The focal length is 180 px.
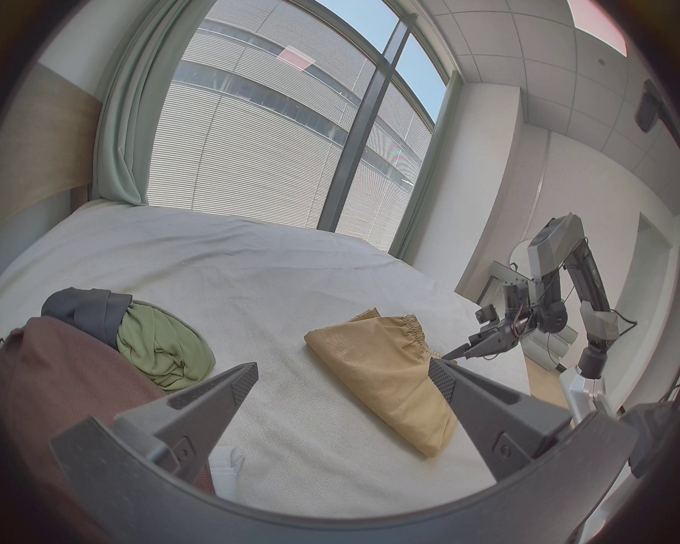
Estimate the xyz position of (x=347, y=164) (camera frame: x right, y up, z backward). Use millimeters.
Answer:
(60, 869, -1348)

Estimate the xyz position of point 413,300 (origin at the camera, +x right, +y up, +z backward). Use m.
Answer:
(0.274, -0.106, -0.650)

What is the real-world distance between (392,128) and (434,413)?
2.05 m

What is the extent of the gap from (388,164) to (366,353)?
185.6 centimetres

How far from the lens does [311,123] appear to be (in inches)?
42.81

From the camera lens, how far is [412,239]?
2.11m

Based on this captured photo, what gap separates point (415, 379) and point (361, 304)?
272 millimetres

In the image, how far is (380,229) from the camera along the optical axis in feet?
6.49

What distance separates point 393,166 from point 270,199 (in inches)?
50.19

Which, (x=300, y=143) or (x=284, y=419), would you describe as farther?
(x=300, y=143)

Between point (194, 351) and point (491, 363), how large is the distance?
2.219 ft

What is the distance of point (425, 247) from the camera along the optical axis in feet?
6.60

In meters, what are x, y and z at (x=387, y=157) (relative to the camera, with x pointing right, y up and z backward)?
(0.465, 1.122, -1.574)

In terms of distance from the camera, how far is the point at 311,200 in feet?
4.63

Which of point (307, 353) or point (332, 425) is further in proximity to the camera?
point (307, 353)

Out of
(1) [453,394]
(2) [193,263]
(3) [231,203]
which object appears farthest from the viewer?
(3) [231,203]

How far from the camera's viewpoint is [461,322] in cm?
60.8

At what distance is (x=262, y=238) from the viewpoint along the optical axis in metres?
0.73

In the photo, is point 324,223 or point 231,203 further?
point 324,223

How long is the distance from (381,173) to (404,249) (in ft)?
3.00

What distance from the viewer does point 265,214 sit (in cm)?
121.0

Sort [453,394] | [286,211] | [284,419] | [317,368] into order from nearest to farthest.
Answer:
1. [453,394]
2. [284,419]
3. [317,368]
4. [286,211]

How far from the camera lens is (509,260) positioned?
6.076 feet
